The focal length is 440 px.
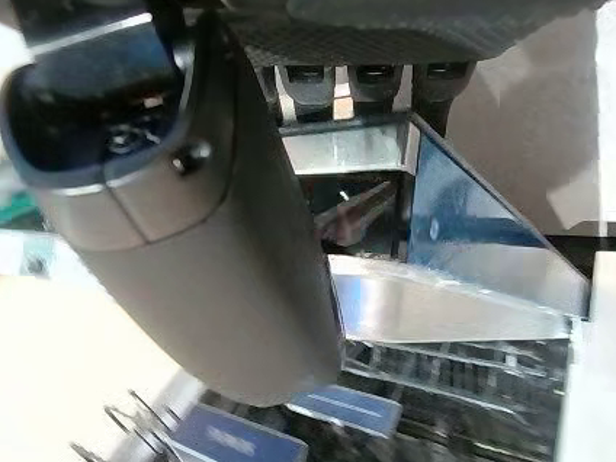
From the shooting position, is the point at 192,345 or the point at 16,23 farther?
the point at 192,345

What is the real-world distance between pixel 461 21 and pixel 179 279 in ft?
0.177

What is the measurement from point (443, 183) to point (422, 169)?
0.015m

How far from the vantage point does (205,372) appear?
0.088 metres

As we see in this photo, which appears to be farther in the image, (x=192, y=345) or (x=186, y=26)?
(x=192, y=345)

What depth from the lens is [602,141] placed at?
28.84 inches

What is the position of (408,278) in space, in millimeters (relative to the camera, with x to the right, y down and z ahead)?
(33, 16, 142)

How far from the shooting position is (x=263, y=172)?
6.3 centimetres

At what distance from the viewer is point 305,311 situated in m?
0.081

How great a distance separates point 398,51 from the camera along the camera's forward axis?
79 millimetres

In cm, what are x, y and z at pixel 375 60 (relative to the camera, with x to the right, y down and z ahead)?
(1.3, -3.2, 8.3)

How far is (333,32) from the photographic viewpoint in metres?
0.071

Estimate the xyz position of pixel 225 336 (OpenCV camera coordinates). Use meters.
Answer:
(-0.014, 0.018, 0.076)

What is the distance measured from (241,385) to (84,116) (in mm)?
60

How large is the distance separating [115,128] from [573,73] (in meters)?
0.843

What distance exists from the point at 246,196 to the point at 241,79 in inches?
0.62

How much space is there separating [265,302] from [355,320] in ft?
0.284

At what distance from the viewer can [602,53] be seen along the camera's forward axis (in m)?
0.676

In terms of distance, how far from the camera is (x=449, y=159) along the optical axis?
0.457 ft

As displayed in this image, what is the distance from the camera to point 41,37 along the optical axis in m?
0.052
